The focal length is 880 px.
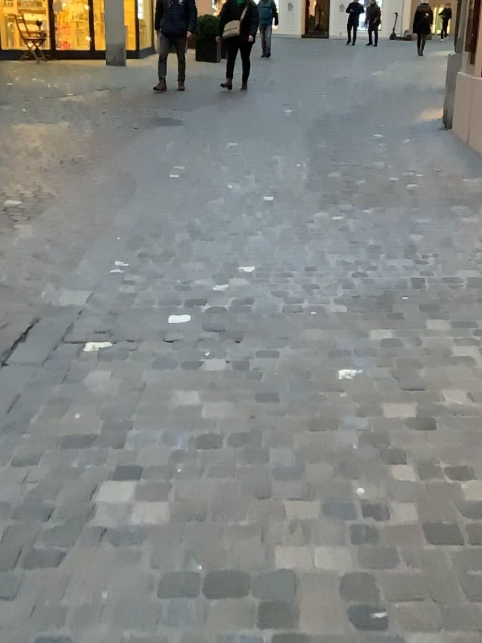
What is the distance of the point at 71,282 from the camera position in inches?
165

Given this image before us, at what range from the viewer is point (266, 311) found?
379 cm

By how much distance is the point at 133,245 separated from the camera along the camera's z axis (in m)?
4.75

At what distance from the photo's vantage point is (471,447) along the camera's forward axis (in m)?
2.60

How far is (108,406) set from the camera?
2.96 m

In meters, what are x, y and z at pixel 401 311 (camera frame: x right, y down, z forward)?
(0.69, -0.04, 3.73)

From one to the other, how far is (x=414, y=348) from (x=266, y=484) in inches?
44.4

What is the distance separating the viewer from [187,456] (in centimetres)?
263

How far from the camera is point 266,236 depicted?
16.0 feet

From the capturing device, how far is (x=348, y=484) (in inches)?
96.0

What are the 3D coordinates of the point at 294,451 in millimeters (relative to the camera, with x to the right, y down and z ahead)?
(161, 388, 2629)

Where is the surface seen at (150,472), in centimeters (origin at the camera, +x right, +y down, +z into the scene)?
(-26, 43, 254)

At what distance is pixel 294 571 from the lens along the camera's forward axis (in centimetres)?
208
